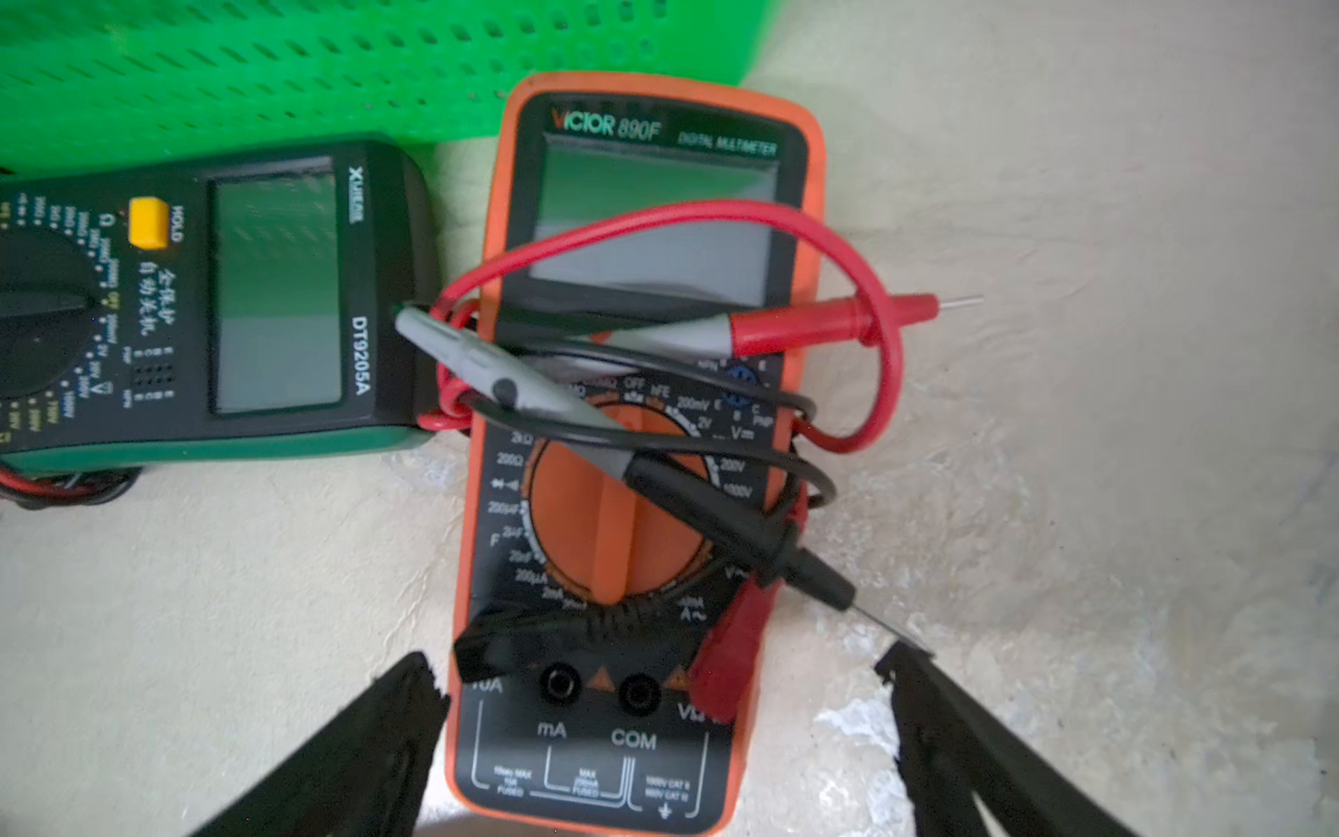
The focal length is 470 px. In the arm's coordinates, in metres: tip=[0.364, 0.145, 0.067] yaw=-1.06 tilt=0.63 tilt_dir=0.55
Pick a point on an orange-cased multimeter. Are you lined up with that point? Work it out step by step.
Orange-cased multimeter: at (583, 742)
Spot straight below the gripper: (665, 659)
Error right in the image ≈ -0.018 m
Error up in the image ≈ -0.018 m
Image right, in the arm's axes = (cos(yaw), sin(yaw)) = (cos(-1.06), sin(-1.06)) = (0.489, -0.872)
Image up, in the arm's axes = (-sin(yaw), cos(yaw)) = (0.872, 0.489)
Move = error right × image right + error up × image up = -0.018 × (0.489, -0.872) + (-0.018) × (0.872, 0.489) = (-0.024, 0.007) m
Goal = tip + move = (0.364, 0.145) + (-0.024, 0.007) = (0.340, 0.152) m
Length of the move = √((-0.024)² + 0.007²) = 0.025 m
Lined up (within 0.02 m)? 0.025 ≥ 0.02, so no
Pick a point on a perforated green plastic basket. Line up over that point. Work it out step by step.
Perforated green plastic basket: at (132, 79)
Spot straight below the gripper: (665, 659)
Error right in the image ≈ -0.136 m
Error up in the image ≈ 0.131 m
Image right, in the arm's axes = (cos(yaw), sin(yaw)) = (cos(-1.06), sin(-1.06)) = (0.489, -0.872)
Image up, in the arm's axes = (-sin(yaw), cos(yaw)) = (0.872, 0.489)
Move = error right × image right + error up × image up = -0.136 × (0.489, -0.872) + 0.131 × (0.872, 0.489) = (0.048, 0.183) m
Goal = tip + move = (0.364, 0.145) + (0.048, 0.183) = (0.412, 0.328) m
Length of the move = √(0.048² + 0.183²) = 0.189 m
Lined up to begin with (within 0.02 m)? 0.189 ≥ 0.02, so no
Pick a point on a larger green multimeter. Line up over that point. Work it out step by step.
Larger green multimeter: at (206, 286)
Spot straight below the gripper: (665, 659)
Error right in the image ≈ -0.132 m
Error up in the image ≈ 0.089 m
Image right, in the arm's axes = (cos(yaw), sin(yaw)) = (cos(-1.06), sin(-1.06)) = (0.489, -0.872)
Image up, in the arm's axes = (-sin(yaw), cos(yaw)) = (0.872, 0.489)
Move = error right × image right + error up × image up = -0.132 × (0.489, -0.872) + 0.089 × (0.872, 0.489) = (0.013, 0.159) m
Goal = tip + move = (0.364, 0.145) + (0.013, 0.159) = (0.377, 0.304) m
Length of the move = √(0.013² + 0.159²) = 0.160 m
Lined up to begin with (within 0.02 m)? 0.160 ≥ 0.02, so no
